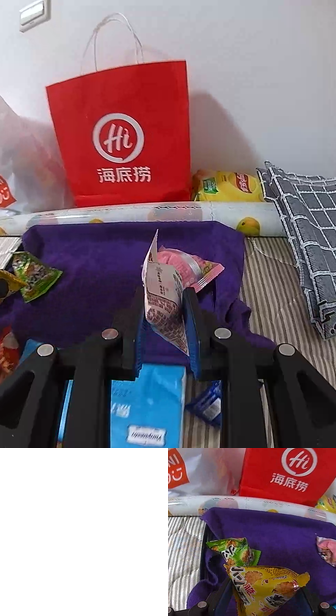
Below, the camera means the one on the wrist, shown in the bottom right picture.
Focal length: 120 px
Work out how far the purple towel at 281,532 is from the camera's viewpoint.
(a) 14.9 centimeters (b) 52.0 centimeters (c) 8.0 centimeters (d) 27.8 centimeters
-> d
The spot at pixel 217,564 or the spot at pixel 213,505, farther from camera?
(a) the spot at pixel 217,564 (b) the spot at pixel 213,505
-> b
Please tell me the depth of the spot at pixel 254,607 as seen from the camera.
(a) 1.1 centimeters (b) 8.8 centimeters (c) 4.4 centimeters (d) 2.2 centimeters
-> b
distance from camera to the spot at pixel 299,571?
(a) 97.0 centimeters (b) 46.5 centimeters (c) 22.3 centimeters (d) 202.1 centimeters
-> c
